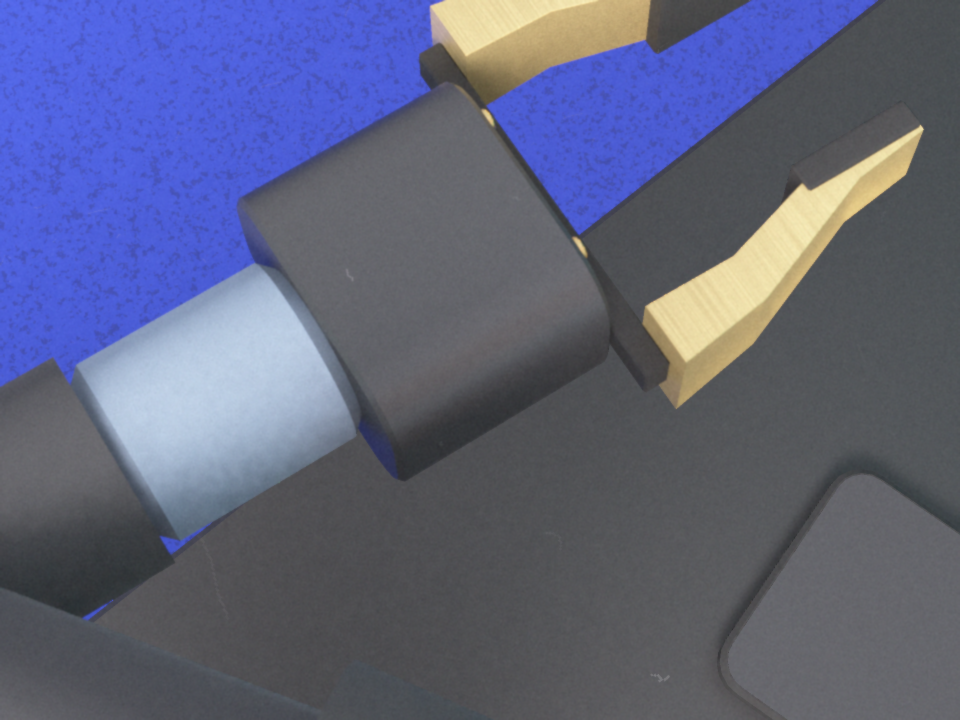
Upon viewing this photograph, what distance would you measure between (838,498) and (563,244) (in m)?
0.21

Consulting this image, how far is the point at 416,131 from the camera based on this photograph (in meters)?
0.41

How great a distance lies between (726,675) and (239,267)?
0.86 metres

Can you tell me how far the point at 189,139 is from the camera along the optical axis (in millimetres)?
1412

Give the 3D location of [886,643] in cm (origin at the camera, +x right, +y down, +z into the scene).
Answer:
(11.5, 8.0, 57.5)

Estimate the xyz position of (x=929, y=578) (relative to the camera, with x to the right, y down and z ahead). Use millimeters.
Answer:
(128, 62, 580)

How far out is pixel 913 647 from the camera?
57.5 centimetres

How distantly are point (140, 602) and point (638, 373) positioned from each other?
21.8 cm

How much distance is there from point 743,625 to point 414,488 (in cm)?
10.1

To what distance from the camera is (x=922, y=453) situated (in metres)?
0.60

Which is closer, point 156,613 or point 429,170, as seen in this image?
point 429,170

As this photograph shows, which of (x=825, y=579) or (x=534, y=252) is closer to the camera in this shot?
(x=534, y=252)

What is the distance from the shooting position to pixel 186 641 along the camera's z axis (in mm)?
573

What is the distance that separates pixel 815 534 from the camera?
0.58 meters

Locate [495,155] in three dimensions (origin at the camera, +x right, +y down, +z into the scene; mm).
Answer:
(3, -41, 407)

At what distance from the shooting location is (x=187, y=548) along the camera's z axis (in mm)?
580

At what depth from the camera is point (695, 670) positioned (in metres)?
0.58

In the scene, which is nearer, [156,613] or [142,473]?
[142,473]

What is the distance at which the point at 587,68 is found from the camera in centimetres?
144.2

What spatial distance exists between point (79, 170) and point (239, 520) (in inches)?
33.98

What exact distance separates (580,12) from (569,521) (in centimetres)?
19.5
